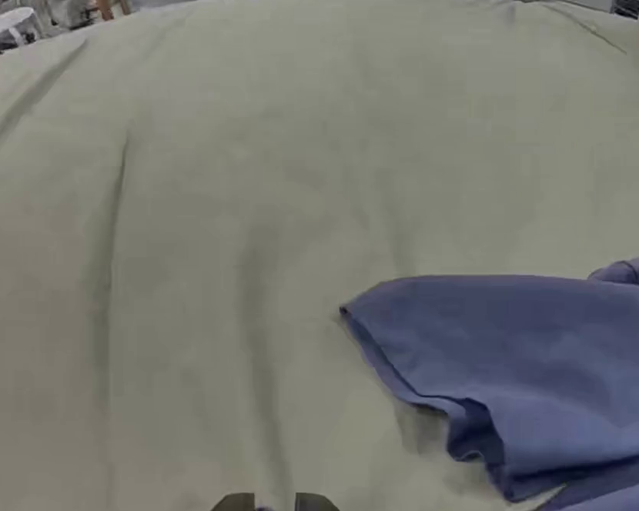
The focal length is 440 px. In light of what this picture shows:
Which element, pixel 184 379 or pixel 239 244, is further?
pixel 239 244

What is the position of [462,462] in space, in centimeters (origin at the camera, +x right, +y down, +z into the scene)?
(6.5, 8.8, 17.1)

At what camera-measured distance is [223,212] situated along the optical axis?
0.905ft

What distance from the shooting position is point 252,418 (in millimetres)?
184

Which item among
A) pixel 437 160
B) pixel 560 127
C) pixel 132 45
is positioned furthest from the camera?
pixel 132 45

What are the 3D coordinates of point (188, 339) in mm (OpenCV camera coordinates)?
(-66, 42, 211)

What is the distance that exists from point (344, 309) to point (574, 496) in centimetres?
14.1

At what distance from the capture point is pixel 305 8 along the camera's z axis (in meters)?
0.595

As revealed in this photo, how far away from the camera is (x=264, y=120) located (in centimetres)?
35.5

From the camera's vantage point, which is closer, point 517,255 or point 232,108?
point 517,255

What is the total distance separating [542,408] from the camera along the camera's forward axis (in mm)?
163

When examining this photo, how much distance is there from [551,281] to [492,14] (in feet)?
2.005

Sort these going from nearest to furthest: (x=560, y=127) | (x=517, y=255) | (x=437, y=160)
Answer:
(x=517, y=255)
(x=437, y=160)
(x=560, y=127)

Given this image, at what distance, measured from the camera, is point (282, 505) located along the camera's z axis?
6.23 inches

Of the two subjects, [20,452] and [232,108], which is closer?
[20,452]

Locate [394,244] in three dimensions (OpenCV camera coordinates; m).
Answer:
(0.044, -0.007, 0.259)

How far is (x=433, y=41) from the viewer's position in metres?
0.501

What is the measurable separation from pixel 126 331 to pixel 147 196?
0.112 meters

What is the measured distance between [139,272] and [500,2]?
796mm

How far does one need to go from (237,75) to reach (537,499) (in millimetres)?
428

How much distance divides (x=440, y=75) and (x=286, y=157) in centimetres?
22.1

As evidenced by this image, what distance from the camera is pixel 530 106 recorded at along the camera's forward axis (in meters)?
0.396

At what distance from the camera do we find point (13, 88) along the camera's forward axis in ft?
1.513
